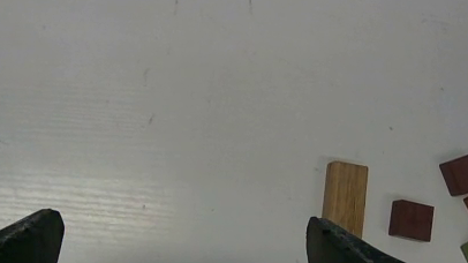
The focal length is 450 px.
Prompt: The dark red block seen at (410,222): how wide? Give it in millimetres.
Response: 33 mm

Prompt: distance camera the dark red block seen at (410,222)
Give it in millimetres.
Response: 365 mm

